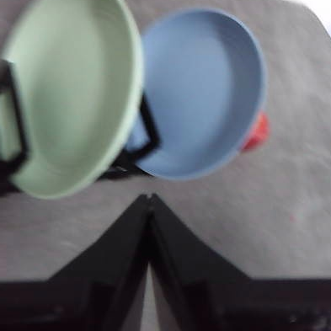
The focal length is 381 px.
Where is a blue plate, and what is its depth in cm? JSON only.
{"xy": [201, 91], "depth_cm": 45.1}
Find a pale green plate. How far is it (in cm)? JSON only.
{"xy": [75, 82], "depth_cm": 36.1}
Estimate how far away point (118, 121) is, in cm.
28.2
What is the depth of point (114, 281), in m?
0.08
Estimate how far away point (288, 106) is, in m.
0.73
